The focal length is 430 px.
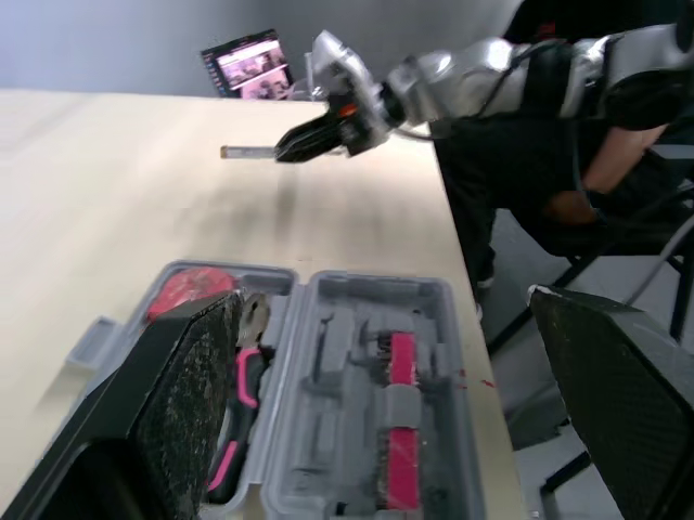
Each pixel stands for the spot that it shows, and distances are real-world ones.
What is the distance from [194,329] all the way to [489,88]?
369mm

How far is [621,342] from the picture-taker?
69 millimetres

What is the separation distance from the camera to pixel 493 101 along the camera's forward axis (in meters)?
0.376

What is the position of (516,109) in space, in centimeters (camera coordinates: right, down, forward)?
(15.0, -13.9, 38.0)

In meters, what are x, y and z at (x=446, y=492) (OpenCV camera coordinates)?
(0.053, 0.125, 0.234)

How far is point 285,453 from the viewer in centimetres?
23.6

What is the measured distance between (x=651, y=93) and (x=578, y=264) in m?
0.681

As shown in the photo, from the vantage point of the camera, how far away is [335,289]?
0.339 m

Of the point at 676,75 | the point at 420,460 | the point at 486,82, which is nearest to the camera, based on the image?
the point at 420,460

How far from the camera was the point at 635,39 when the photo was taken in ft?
1.038

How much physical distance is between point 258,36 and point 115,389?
1046 millimetres

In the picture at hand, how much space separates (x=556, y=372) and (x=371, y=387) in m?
0.199

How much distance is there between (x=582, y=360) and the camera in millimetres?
82

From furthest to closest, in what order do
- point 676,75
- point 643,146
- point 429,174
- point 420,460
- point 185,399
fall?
point 643,146 > point 429,174 > point 676,75 > point 420,460 > point 185,399

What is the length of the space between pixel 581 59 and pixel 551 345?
34.3cm

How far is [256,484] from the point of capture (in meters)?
0.224

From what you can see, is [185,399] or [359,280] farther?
[359,280]

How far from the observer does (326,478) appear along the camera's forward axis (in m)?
0.230

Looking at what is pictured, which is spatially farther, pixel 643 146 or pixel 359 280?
pixel 643 146

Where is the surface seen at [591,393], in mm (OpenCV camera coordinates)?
(45, 24, 79)

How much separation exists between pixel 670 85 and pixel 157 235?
1.462 feet

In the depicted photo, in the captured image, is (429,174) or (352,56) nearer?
(352,56)

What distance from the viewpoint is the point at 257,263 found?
0.378m
